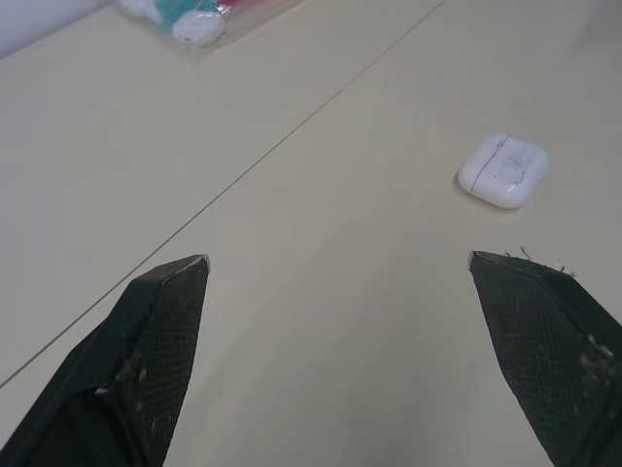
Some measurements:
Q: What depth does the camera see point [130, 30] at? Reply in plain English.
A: Point [130, 30] sits 45.7 centimetres from the camera.
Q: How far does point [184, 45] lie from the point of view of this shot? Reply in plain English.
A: Relative to the camera, point [184, 45] sits at a depth of 41.4 centimetres.
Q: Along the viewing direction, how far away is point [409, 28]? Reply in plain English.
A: Looking through the camera, point [409, 28] is about 38.2 centimetres away.
